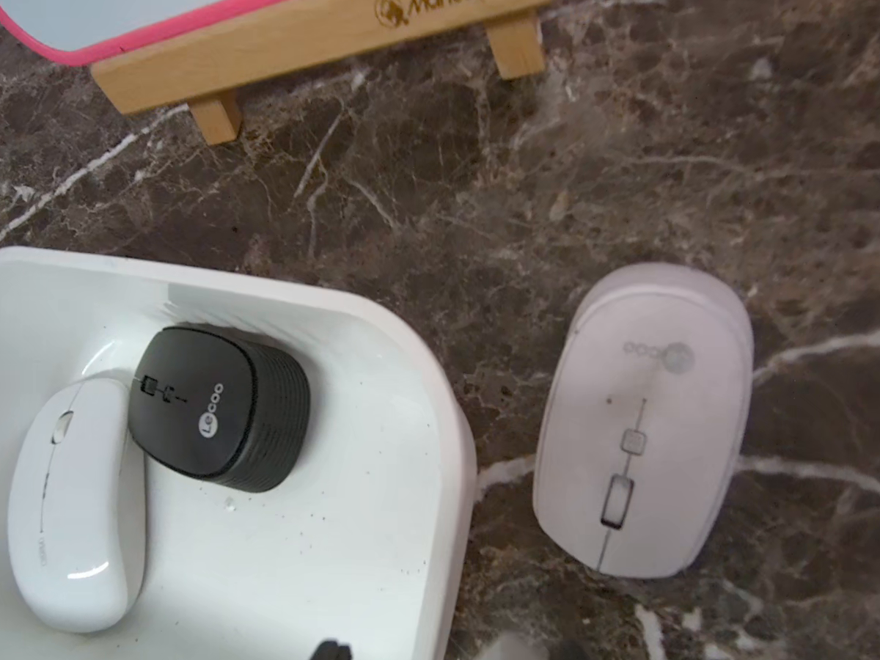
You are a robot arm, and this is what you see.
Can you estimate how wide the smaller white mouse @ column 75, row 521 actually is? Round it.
6 centimeters
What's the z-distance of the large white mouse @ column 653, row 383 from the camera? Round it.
15 centimeters
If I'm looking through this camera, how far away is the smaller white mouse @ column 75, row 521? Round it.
22 centimeters
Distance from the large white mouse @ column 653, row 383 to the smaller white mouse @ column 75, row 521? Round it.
24 centimeters
